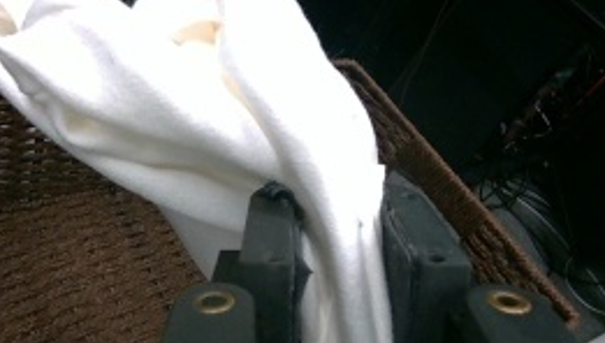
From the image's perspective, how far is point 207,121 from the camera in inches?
3.72

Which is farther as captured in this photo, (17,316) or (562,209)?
(562,209)

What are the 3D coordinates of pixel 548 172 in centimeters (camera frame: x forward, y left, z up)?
(184.9, -89.2, -0.6)

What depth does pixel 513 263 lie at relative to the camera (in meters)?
0.342

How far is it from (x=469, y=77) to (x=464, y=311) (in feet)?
4.815

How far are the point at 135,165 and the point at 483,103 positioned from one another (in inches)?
59.04

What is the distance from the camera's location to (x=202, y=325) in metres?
0.064

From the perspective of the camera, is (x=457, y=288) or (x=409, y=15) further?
(x=409, y=15)

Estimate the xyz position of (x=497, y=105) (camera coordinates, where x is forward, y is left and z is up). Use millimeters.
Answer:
(1490, -567, 191)

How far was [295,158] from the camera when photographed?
3.67 inches

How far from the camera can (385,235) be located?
0.092m

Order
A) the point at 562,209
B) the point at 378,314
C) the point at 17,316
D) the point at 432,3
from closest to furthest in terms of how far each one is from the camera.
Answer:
the point at 378,314
the point at 17,316
the point at 432,3
the point at 562,209

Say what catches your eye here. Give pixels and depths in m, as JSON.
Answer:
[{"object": "cloth", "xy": [195, 126], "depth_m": 0.095}]

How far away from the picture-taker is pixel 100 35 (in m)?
0.094

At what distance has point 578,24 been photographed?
3.146 ft

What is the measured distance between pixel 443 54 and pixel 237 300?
1.430 metres

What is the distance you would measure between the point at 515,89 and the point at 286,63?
149.8 cm

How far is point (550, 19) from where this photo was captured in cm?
131.4
